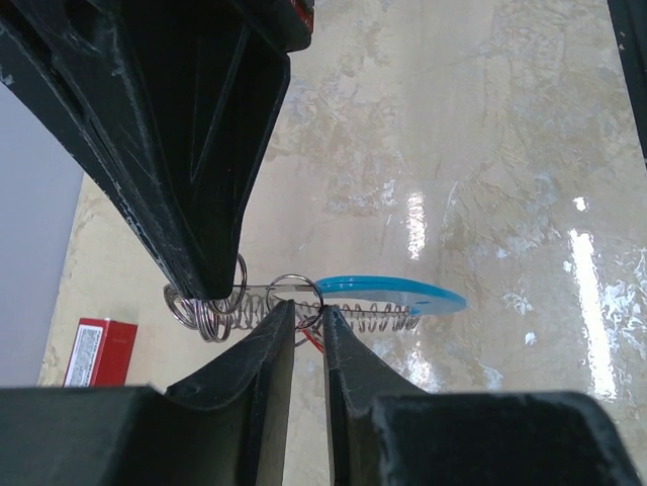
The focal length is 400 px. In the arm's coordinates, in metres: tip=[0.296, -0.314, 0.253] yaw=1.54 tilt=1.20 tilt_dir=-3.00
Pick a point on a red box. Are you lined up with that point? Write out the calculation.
Red box: at (104, 341)
Spot straight below the gripper: (420, 351)
Gap right in the image ≈ -0.346 m
Gap up in the image ≈ 0.014 m
Image right, in the arm's axes = (cos(yaw), sin(yaw)) = (cos(1.54), sin(1.54)) = (0.031, 1.000)
Image up, in the arm's axes = (-sin(yaw), cos(yaw)) = (-1.000, 0.031)
Move = gap right × image right + gap up × image up = -0.346 × (0.031, 1.000) + 0.014 × (-1.000, 0.031) = (-0.025, -0.346) m
Target = tip + move = (0.296, -0.314) + (-0.025, -0.346) = (0.271, -0.660) m
Length of the move = √((-0.025)² + (-0.346)²) = 0.347 m
Lined up (within 0.02 m)? 0.347 ≥ 0.02, so no
